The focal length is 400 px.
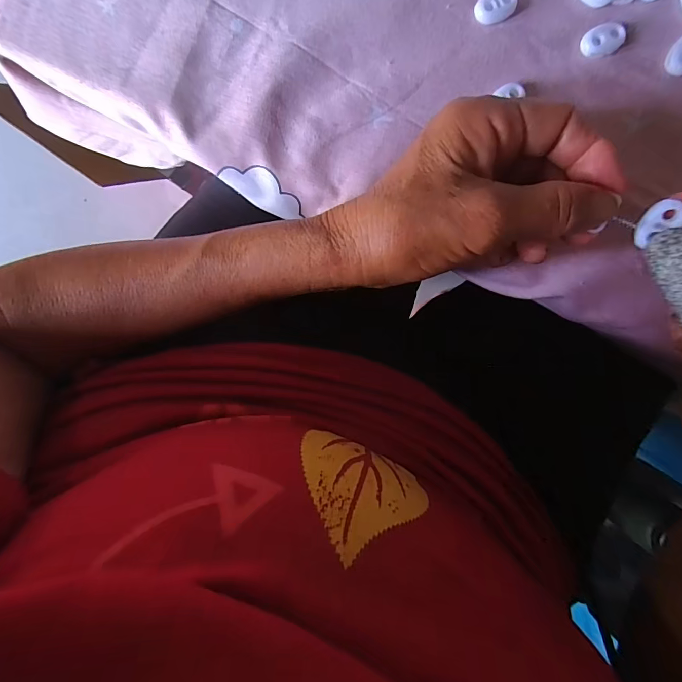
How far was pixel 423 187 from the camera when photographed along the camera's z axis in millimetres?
159

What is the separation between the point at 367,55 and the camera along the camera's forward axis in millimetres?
207

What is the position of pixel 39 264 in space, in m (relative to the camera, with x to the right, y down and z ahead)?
(-0.153, -0.040, 0.190)

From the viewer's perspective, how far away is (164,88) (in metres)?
0.21

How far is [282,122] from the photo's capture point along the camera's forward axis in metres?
0.21

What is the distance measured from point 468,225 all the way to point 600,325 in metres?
0.13

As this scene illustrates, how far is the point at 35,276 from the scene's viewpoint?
0.19 m

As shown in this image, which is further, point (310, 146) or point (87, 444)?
point (310, 146)

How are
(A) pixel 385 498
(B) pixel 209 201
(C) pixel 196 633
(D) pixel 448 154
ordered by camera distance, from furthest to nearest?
(B) pixel 209 201
(D) pixel 448 154
(A) pixel 385 498
(C) pixel 196 633

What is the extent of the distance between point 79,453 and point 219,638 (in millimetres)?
122

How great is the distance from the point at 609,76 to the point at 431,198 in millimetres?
148

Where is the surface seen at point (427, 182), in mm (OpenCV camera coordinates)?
(35, -66, 160)

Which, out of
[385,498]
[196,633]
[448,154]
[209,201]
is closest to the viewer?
[196,633]

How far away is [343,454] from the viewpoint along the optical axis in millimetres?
146

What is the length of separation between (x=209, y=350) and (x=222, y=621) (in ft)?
0.42

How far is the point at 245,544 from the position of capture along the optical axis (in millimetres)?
112

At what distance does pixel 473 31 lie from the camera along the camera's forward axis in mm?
205

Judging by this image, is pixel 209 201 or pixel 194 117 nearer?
pixel 194 117

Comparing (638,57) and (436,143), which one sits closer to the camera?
(436,143)

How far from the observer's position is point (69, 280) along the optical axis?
0.19 metres

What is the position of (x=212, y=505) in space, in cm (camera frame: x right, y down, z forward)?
(-3.8, 4.7, 11.8)

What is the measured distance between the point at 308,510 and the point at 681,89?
11.04 inches

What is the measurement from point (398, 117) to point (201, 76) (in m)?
0.12
